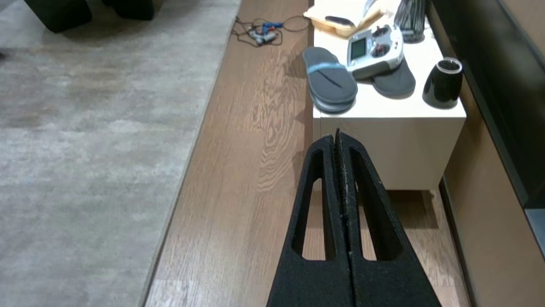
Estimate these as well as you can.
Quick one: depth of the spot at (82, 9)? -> 2.10 metres
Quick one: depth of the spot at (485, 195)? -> 0.86 metres
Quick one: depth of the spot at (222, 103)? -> 1.59 metres
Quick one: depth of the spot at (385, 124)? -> 0.90 metres
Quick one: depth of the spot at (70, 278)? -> 1.09 metres
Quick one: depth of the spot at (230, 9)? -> 2.18 metres
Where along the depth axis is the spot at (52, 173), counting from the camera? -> 1.38 metres
